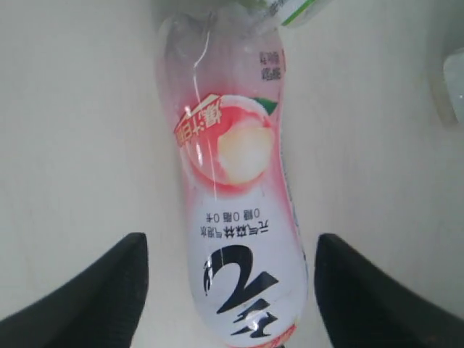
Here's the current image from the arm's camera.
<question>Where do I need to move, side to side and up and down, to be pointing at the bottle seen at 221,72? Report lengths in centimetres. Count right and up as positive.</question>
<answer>[-0.3, +5.2]</answer>
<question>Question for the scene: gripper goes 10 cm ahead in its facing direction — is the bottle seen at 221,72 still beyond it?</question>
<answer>no</answer>
